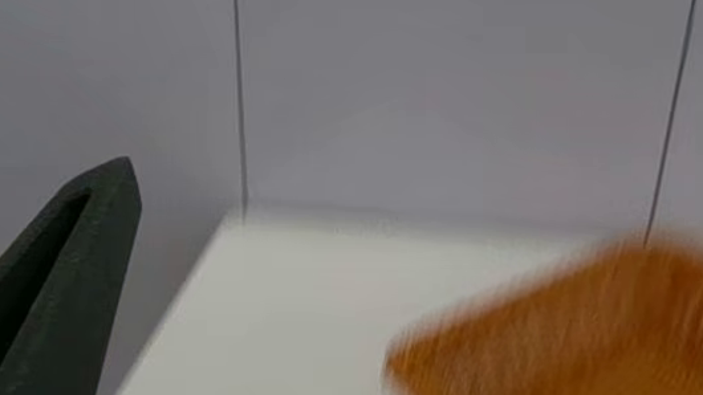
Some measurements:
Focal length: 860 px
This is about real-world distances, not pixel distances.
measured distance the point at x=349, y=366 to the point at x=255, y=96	293 millimetres
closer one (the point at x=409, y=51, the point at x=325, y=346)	the point at x=325, y=346
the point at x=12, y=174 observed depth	887 millimetres
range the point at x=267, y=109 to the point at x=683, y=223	428 millimetres
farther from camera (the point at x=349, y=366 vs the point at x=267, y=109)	the point at x=267, y=109
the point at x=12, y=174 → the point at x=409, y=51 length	421 millimetres
